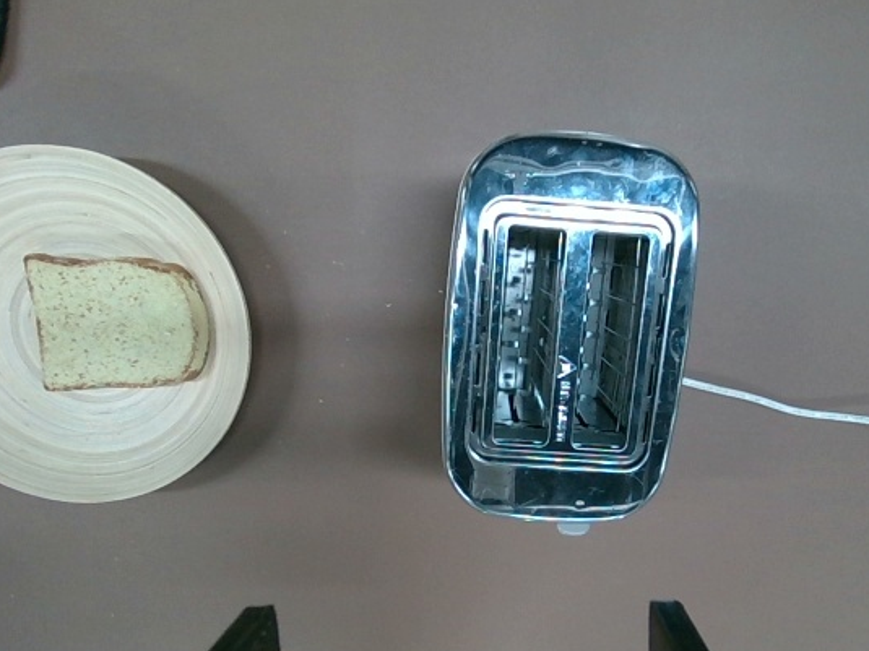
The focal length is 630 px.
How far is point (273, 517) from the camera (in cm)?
60.4
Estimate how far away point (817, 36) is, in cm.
53.1
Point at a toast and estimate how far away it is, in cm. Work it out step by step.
Location: (112, 323)
Edge pixels: (37, 322), (209, 315)
Apparent size = √((209 - 37)² + (322 - 315)²) = 172 px
Real size ≈ 14.4 cm
Depth = focal length × real size / apparent size = 630 × 14.4 / 172 = 52.7 cm
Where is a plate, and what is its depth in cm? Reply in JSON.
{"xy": [112, 440], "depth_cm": 56.1}
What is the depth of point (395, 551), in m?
0.615
